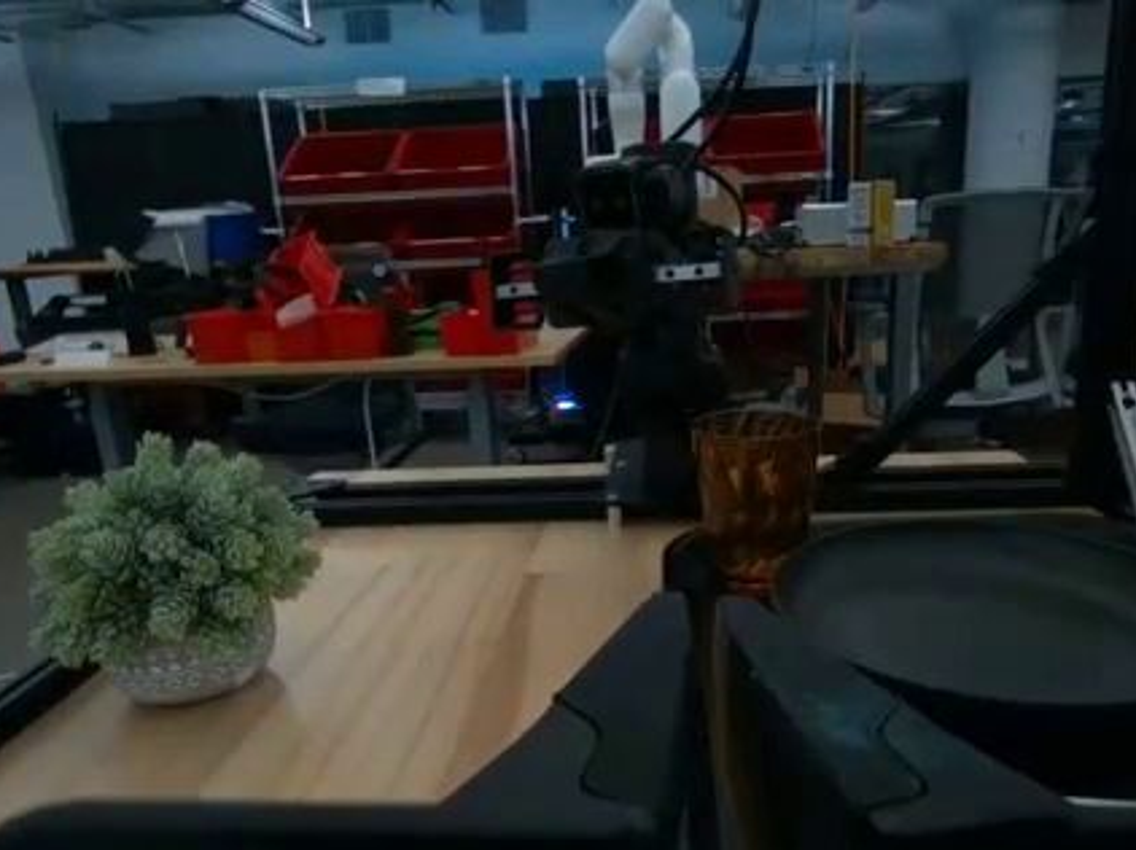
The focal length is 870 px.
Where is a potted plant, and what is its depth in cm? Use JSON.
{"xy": [173, 550], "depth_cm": 44.1}
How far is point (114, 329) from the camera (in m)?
2.94
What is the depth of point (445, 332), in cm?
214.0
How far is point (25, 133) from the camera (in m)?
4.36
